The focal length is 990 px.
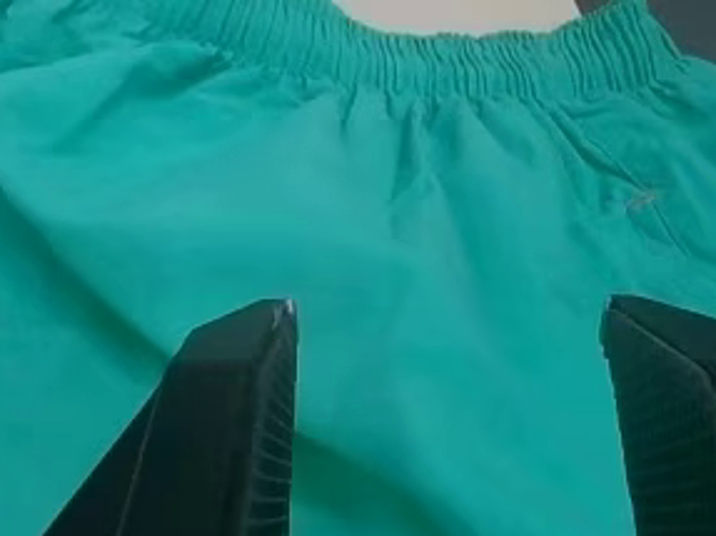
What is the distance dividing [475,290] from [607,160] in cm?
7.2

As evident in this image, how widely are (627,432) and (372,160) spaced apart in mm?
155

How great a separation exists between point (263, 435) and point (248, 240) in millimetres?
123

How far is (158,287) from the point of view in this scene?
0.633 ft

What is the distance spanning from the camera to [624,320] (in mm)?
97

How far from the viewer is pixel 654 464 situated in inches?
3.50

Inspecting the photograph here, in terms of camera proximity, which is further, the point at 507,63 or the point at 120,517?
the point at 507,63

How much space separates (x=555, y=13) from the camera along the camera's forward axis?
1.166 feet

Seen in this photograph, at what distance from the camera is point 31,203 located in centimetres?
20.1

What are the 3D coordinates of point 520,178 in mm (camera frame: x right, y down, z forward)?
(42, -23, 255)

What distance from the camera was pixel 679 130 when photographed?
0.896ft

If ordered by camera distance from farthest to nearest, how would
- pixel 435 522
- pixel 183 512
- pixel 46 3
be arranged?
pixel 46 3 > pixel 435 522 > pixel 183 512

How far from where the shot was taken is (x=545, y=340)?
0.221 m

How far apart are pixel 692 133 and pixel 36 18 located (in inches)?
7.13

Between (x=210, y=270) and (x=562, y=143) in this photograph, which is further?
(x=562, y=143)

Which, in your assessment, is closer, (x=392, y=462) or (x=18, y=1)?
(x=392, y=462)

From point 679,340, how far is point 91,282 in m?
0.138

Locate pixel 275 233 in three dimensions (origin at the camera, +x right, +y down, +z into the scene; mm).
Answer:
(-17, -7, 201)

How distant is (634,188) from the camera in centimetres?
26.4

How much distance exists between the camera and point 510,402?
0.196m

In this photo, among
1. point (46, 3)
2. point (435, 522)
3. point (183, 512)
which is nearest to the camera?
point (183, 512)

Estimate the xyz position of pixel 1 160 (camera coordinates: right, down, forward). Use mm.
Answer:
(-75, -23, 207)
